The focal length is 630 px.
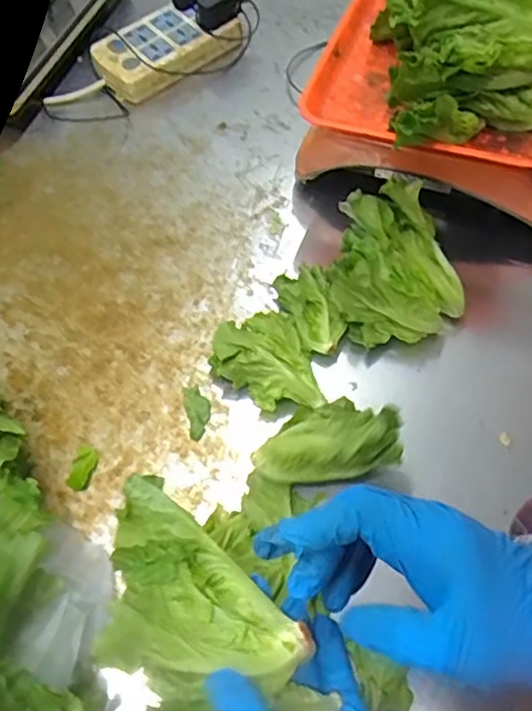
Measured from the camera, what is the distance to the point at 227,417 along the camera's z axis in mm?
564

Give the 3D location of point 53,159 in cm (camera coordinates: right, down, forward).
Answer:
(-25.1, -23.1, 74.4)

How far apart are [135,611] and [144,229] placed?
1.498ft

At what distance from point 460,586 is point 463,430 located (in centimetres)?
28.1

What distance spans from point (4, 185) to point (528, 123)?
556mm

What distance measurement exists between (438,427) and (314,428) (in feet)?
0.412

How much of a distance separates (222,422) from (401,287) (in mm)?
197

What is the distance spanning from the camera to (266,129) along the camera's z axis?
2.433 feet

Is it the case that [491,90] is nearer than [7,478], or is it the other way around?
[7,478]

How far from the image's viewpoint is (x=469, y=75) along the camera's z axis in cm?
52.2

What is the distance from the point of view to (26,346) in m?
0.617

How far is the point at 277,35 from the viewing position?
2.741 feet

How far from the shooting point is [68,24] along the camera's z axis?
802mm

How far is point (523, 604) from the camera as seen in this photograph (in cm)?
28.3

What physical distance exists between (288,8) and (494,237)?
451 mm

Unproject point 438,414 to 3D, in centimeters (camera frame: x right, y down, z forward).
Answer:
(15.4, 5.3, 56.1)

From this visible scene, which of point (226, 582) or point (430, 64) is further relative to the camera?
point (430, 64)

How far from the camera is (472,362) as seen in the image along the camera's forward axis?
590mm

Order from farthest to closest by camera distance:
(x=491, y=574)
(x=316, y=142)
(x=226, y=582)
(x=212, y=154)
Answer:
(x=212, y=154) > (x=316, y=142) > (x=226, y=582) > (x=491, y=574)

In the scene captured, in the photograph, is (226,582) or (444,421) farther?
(444,421)

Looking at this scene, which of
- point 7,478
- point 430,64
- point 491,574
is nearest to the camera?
point 491,574

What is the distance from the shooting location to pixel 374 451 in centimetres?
46.2

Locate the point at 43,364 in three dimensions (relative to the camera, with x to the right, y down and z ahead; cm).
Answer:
(-21.6, 0.9, 60.6)
